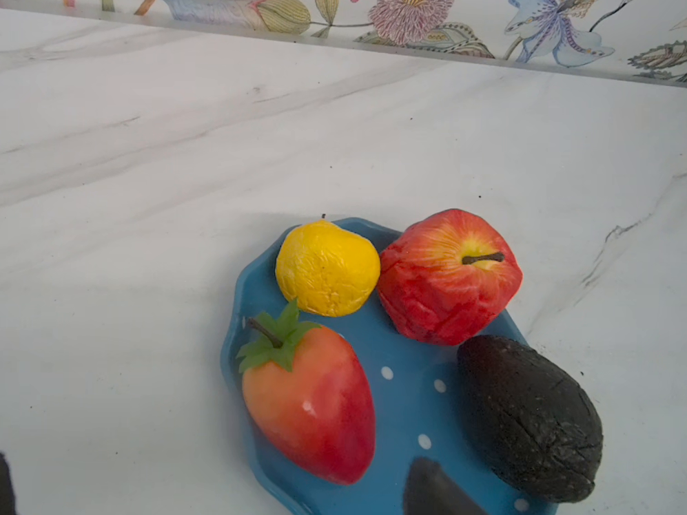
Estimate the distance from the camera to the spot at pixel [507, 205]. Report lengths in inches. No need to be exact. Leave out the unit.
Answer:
18
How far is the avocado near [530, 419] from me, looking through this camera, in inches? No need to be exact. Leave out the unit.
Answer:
10
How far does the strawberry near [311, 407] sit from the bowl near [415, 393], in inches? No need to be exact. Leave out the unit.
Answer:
4
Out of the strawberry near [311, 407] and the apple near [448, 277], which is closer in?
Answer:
strawberry
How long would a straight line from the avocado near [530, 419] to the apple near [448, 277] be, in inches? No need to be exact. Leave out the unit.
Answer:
3
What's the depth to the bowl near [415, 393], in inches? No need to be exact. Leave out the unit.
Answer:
12
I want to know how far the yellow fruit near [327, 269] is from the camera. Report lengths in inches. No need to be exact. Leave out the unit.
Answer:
10
